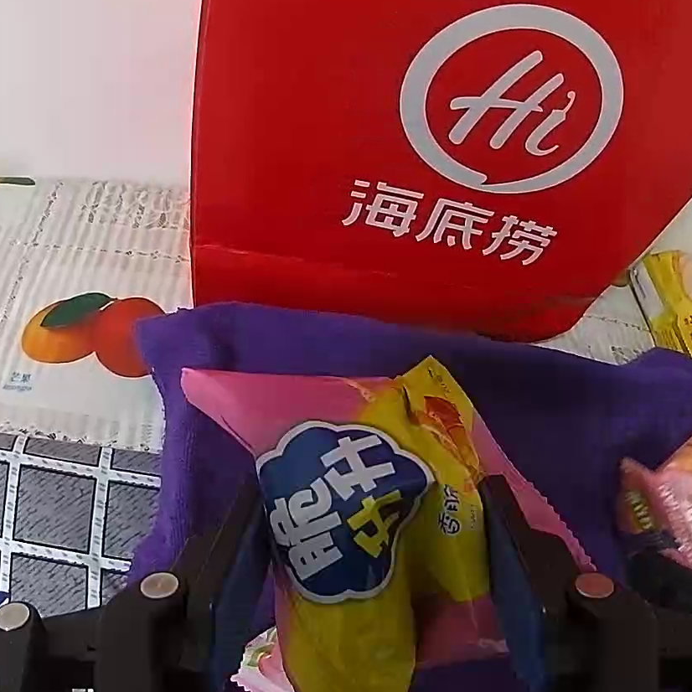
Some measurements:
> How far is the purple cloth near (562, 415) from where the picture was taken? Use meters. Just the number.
0.277
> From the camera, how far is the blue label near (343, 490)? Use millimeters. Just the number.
97
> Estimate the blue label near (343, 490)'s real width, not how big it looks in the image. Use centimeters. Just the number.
3.1
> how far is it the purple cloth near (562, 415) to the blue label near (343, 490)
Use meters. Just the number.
0.212
